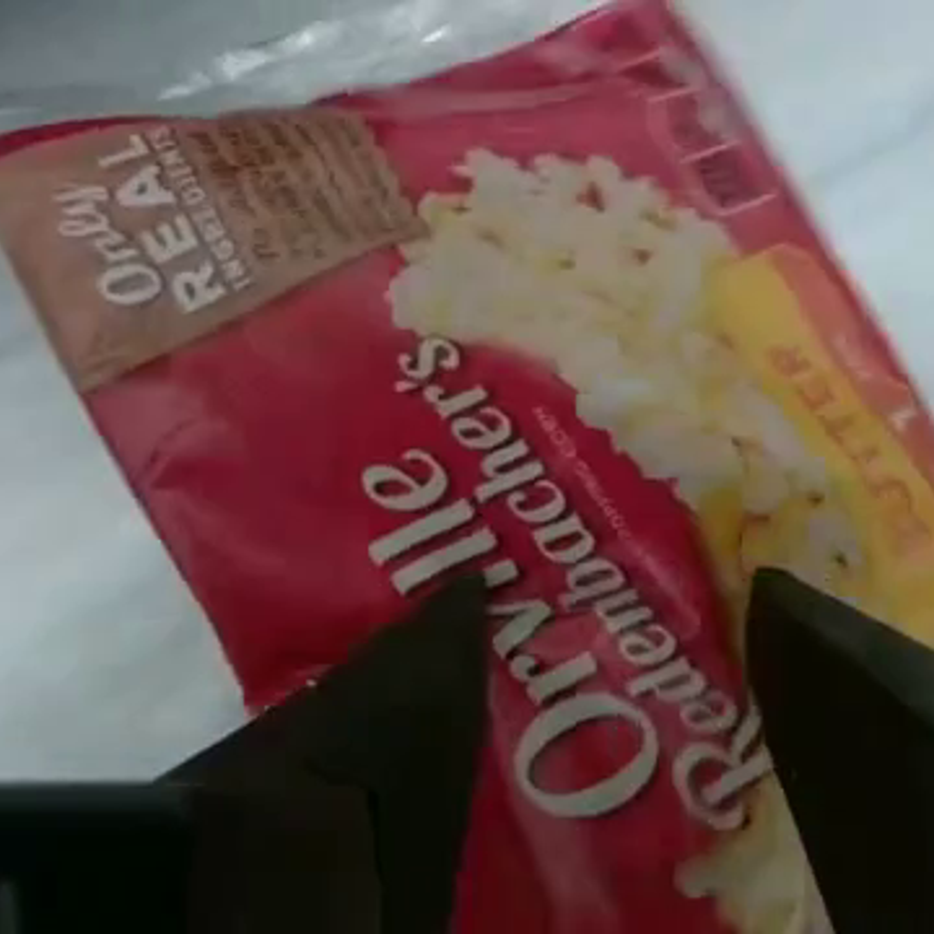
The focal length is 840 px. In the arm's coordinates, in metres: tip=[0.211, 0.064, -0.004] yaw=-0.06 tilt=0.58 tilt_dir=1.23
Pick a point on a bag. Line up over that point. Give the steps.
Bag: pixel (598, 701)
Where the gripper would land: (619, 622)
Gap right in the image ~ -0.004 m
Gap up in the image ~ -0.009 m
Image right, in the arm's axes = (cos(yaw), sin(yaw)) = (cos(-0.06), sin(-0.06)) = (0.998, -0.060)
Image up, in the arm's axes = (-sin(yaw), cos(yaw)) = (0.060, 0.998)
Move = gap right * image right + gap up * image up = -0.004 * (0.998, -0.060) + (-0.009) * (0.060, 0.998) = (-0.005, -0.009) m
New position = tip + move = (0.211, 0.064) + (-0.005, -0.009) = (0.206, 0.055) m
Length of the move = sqrt((-0.005)**2 + (-0.009)**2) = 0.010 m
Lined up before moving (within 0.02 m)? 0.010 < 0.02, so yes
